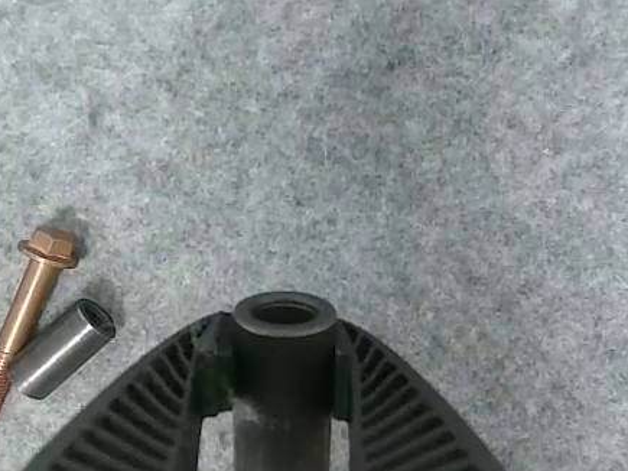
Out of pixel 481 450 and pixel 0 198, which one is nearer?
pixel 481 450

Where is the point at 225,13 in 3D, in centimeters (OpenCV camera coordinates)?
(-3.1, -7.9, 23.0)

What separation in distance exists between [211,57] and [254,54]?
16 mm

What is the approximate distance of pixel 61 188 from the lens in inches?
9.24

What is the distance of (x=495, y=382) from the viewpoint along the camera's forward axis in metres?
0.214

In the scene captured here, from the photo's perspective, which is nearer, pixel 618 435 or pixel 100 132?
pixel 618 435

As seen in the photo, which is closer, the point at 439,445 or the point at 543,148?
the point at 439,445

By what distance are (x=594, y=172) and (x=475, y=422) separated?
0.291ft

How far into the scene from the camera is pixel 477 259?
8.51 inches

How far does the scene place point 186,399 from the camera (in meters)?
0.105

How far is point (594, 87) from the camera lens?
8.41 inches

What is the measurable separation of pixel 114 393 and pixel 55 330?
127 millimetres

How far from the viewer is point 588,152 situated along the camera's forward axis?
0.213m

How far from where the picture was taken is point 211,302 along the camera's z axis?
227 mm

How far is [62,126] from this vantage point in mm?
236

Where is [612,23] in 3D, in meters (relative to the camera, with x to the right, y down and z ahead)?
(0.096, -0.068, 0.214)

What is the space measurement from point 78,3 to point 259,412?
0.180 meters
